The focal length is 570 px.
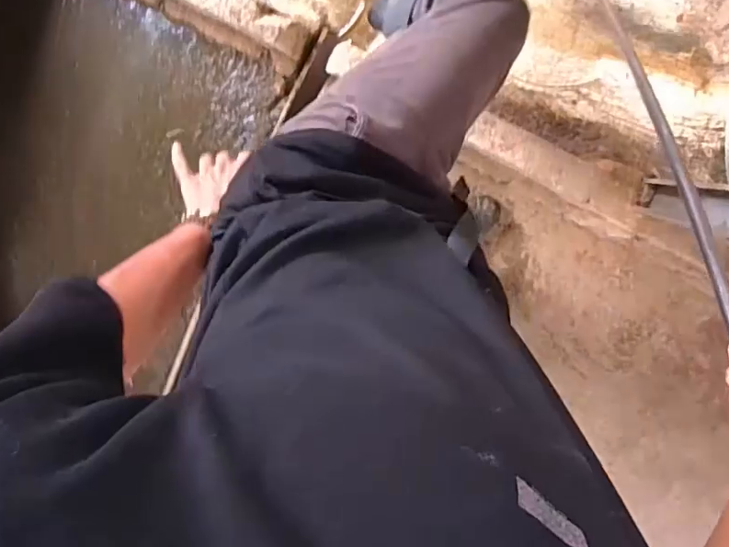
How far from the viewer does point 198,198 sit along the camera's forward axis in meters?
0.564

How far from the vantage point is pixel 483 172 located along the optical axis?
130.9cm

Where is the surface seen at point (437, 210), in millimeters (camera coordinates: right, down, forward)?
(62, -53, 472)

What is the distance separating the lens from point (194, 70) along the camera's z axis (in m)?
1.413

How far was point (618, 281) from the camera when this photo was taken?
1.344m

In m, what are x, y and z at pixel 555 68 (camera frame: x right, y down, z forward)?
(0.466, -0.499, 1.266)

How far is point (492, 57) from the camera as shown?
1.849ft

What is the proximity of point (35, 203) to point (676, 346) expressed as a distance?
6.626 feet

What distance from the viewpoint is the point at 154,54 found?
1433 millimetres

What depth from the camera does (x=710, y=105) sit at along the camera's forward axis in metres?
1.217

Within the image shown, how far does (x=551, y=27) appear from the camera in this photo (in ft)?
4.119

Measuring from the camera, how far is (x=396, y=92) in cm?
49.6

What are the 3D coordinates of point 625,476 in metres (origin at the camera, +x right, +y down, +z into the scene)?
(0.730, 0.625, 1.456)
